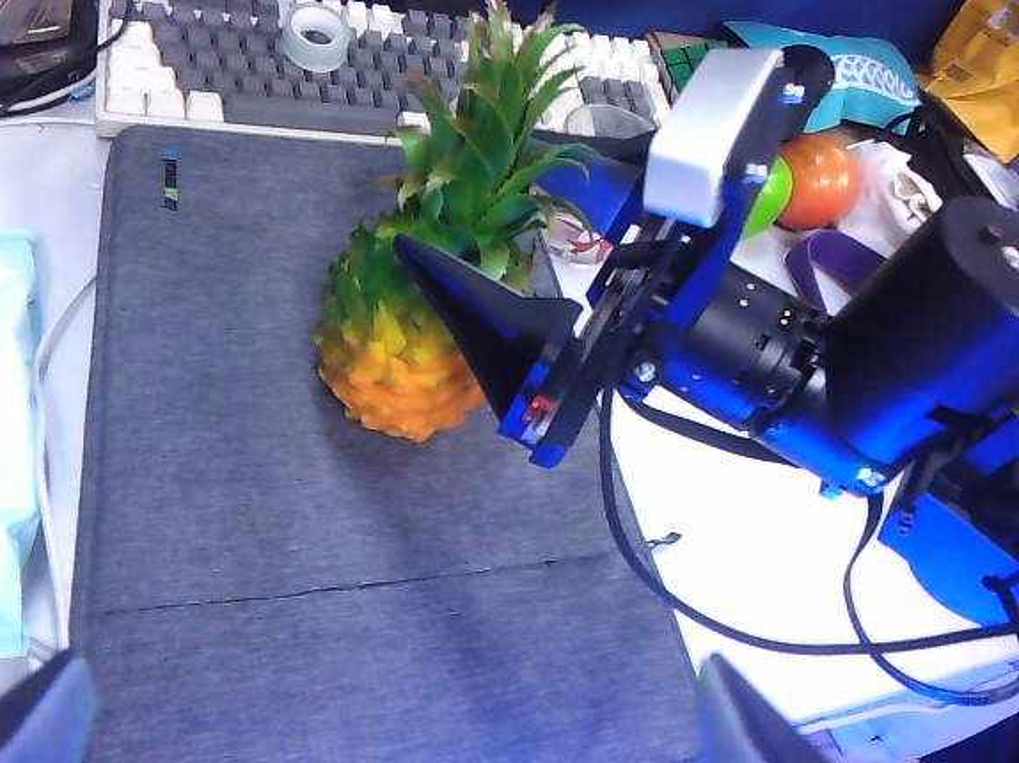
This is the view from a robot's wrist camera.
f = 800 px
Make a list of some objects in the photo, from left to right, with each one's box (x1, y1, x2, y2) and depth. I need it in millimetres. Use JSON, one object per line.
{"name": "grey desk mat", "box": [73, 128, 698, 763], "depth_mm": 366}
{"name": "tape roll", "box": [280, 4, 353, 73], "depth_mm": 582}
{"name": "teal snack bag", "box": [724, 21, 920, 133], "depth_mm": 747}
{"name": "red tomato", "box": [778, 133, 863, 231], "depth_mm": 644}

